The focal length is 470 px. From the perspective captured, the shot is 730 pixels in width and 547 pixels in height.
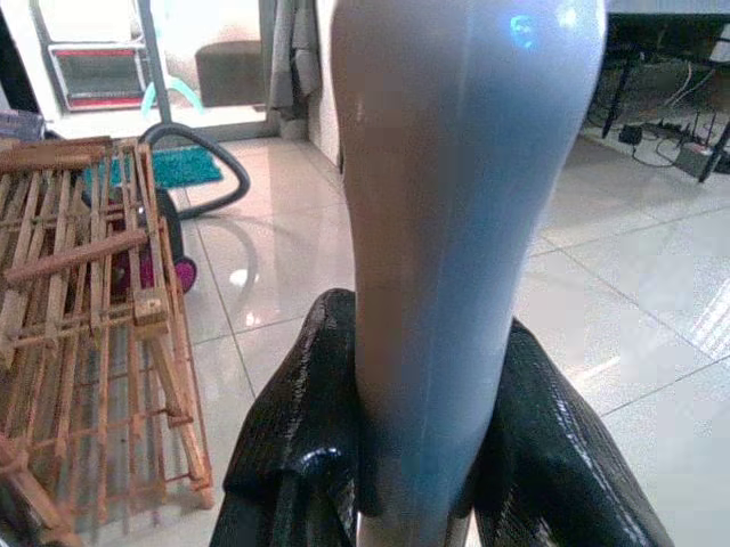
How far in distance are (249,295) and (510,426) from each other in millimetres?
1179

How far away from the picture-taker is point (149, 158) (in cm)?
85.9

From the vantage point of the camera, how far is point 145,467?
77.2cm

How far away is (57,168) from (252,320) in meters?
0.507

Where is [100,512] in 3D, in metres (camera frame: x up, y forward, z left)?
(-0.359, 0.705, 0.403)

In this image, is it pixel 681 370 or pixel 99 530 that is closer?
pixel 99 530

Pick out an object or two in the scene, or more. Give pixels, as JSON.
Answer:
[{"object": "pale handle", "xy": [455, 229]}]

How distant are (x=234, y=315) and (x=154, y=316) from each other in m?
0.646

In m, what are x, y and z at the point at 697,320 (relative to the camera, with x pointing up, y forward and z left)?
(-0.121, 1.206, -0.851)

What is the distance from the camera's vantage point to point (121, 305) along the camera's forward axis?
1.742 ft

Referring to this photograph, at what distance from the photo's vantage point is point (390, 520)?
71mm

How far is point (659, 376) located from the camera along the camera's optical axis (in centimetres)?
104.1

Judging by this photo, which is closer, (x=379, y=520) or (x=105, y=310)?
(x=379, y=520)

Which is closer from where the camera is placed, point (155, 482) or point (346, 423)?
point (346, 423)

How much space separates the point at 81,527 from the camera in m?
0.713

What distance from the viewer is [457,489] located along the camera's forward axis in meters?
0.067

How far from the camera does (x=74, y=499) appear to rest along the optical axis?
2.288 feet
